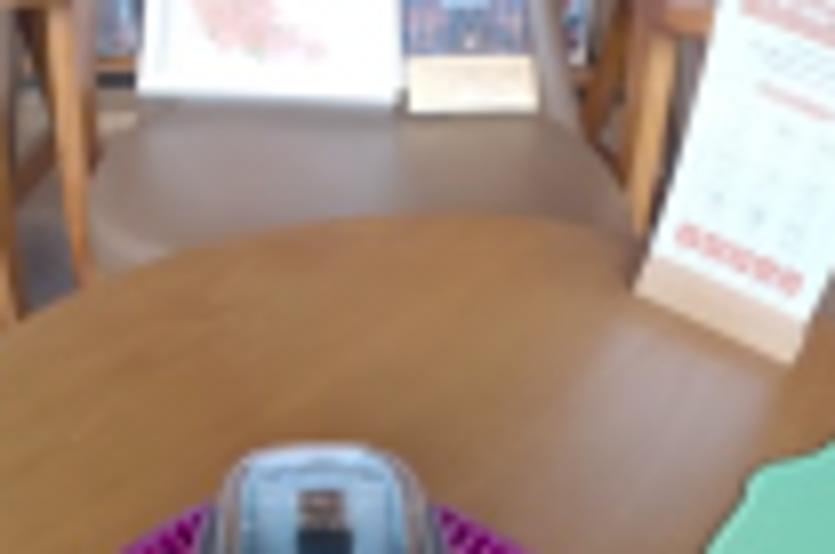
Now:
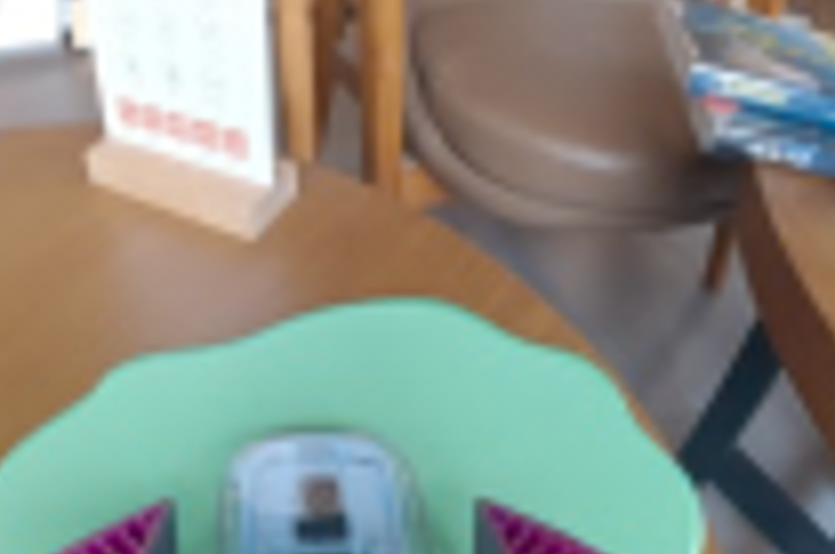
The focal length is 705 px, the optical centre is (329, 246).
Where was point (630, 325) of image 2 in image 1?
hidden
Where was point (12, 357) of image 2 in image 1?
[658, 464]
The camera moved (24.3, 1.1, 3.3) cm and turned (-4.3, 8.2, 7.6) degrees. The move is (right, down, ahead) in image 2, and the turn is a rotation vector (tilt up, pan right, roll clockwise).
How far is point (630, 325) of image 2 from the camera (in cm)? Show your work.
Same point in image 1: hidden, so can't triangulate
Depth by eye ≈ 106.2 cm
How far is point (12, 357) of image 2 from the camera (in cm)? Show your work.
Same point in image 1: (658, 464)
Lens distortion: too large to triangulate
Depth by eye ≈ 26.5 cm
